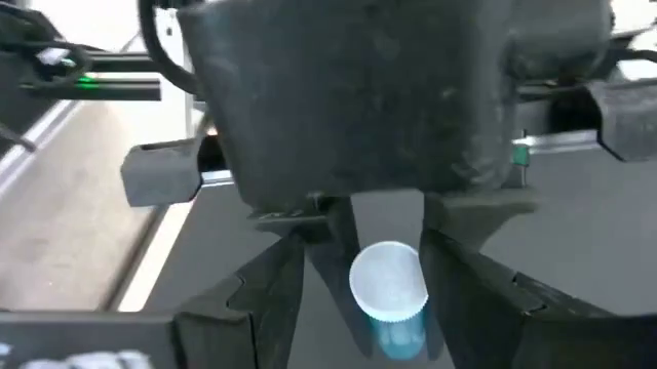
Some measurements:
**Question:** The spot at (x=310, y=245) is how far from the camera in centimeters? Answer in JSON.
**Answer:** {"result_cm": 12.0}

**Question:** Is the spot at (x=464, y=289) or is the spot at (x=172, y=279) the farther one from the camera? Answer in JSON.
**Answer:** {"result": "spot at (x=172, y=279)"}

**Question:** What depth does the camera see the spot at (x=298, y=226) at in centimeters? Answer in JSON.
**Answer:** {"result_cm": 11.7}

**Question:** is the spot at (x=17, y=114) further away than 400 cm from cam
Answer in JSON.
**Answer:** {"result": false}

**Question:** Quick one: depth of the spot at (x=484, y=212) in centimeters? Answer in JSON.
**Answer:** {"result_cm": 10.4}

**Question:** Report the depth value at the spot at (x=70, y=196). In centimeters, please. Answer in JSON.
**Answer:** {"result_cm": 144.5}

